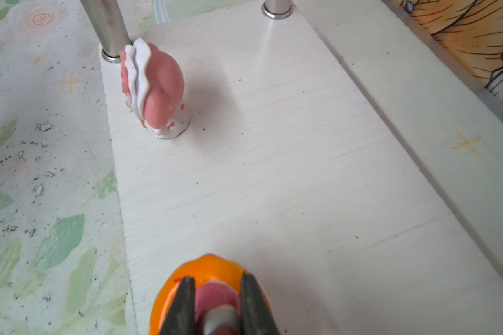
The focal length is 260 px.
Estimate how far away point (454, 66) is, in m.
0.331
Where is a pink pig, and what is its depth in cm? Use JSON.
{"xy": [150, 70], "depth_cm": 15.4}
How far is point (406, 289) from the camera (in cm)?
14.5
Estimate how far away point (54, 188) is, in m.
0.251
